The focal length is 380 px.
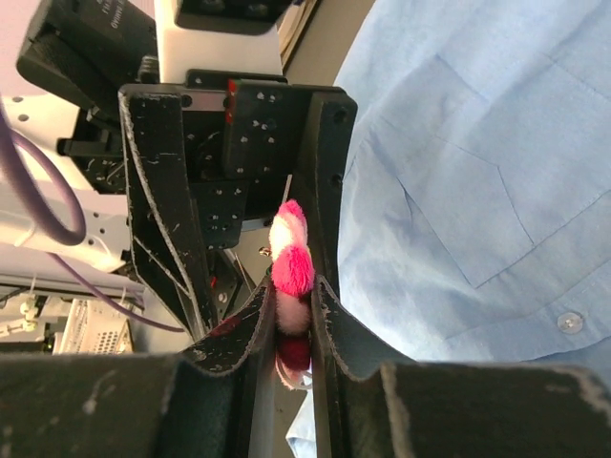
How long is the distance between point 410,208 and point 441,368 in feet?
0.902

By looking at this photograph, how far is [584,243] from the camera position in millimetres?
203

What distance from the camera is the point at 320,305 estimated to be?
0.111 m

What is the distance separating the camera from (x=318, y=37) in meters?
0.491

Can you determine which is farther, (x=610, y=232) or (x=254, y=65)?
(x=610, y=232)

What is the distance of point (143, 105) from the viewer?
142 mm

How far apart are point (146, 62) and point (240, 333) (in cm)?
17.0

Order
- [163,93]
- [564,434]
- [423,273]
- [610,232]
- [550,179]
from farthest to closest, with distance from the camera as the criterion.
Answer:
1. [423,273]
2. [550,179]
3. [610,232]
4. [163,93]
5. [564,434]

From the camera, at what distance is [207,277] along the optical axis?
0.534 feet

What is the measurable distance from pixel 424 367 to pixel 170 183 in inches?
5.62

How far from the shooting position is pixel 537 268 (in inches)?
8.67

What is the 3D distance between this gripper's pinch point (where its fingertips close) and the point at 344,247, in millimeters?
207

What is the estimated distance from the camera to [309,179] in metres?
0.192

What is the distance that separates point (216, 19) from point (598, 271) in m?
0.224

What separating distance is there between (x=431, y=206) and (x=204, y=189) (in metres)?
0.174

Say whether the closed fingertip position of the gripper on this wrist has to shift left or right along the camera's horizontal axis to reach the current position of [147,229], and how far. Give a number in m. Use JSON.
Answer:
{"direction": "left", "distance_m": 0.074}

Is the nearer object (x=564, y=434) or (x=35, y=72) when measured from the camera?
(x=564, y=434)

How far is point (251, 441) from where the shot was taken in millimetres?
62

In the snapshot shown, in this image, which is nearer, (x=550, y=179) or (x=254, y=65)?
(x=254, y=65)

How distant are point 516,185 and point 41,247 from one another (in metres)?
0.478

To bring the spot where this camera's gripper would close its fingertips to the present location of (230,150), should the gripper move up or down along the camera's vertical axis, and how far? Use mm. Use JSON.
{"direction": "up", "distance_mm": 60}

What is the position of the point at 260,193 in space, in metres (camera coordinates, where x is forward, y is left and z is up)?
(0.214, 0.026, 0.022)

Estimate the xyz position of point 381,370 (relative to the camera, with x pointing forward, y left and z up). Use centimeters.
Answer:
(3.9, -0.8, -1.4)

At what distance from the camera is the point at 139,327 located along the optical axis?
0.839 m

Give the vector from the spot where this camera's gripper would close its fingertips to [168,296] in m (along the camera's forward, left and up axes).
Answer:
(0.039, 0.065, -0.012)

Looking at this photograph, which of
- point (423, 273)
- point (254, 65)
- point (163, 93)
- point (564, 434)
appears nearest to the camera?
point (564, 434)

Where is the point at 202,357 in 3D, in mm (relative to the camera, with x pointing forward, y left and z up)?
(74, 20, -25)
